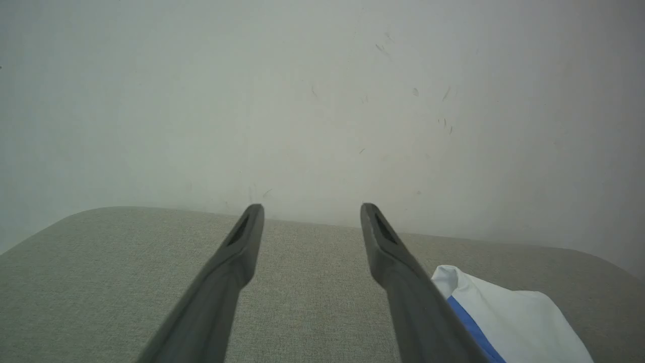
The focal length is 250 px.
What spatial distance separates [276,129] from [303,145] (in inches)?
2.51

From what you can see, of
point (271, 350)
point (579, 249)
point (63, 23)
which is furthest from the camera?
point (579, 249)

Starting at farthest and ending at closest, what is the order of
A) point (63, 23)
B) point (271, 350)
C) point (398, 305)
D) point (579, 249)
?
point (579, 249), point (63, 23), point (271, 350), point (398, 305)

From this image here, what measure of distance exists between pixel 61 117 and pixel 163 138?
21.8 cm

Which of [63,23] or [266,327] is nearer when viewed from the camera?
[266,327]

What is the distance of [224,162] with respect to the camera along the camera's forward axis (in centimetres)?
55.0

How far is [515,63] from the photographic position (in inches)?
19.01

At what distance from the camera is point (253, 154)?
54.4 centimetres

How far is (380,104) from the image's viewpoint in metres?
0.508

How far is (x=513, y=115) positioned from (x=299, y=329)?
585mm

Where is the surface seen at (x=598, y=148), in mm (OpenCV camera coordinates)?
(652, -68, 549)

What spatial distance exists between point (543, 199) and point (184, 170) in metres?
0.859

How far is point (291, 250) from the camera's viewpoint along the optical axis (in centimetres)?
36.5

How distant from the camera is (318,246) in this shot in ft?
1.262

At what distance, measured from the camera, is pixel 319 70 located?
0.483 m

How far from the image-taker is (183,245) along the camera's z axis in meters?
0.349

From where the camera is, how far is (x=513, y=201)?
599 millimetres

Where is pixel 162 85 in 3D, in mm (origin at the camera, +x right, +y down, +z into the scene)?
(-313, -181, 488)

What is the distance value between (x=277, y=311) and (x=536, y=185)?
2.168ft

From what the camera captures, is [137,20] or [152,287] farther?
[137,20]

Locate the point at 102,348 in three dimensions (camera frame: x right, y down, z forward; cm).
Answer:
(-18.8, 14.8, 20.6)

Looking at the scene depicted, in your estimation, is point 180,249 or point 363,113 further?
point 363,113

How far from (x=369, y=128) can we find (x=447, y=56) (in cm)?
20.2
